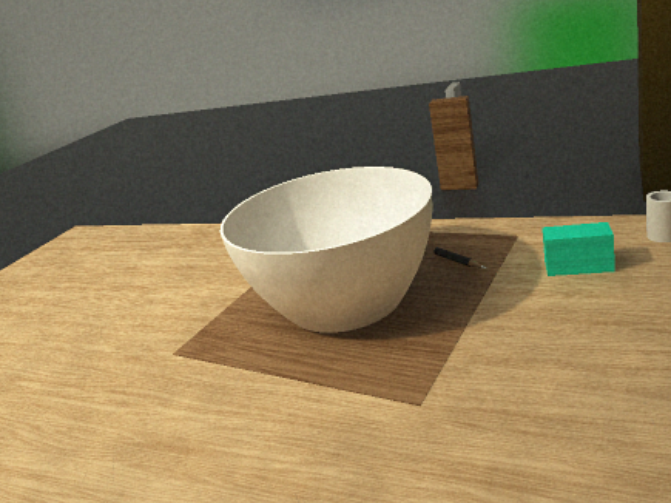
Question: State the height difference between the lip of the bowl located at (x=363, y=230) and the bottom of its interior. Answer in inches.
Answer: 5

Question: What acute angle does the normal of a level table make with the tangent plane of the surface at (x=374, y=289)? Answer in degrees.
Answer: 24

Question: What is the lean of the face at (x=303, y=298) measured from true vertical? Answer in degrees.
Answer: 22

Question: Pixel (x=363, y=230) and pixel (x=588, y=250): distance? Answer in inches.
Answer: 11

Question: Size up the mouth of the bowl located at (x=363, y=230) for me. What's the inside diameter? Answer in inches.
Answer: 10

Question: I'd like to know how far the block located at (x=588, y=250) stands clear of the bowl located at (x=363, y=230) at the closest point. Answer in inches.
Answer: 5

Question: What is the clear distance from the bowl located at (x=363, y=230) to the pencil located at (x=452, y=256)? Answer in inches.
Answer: 2

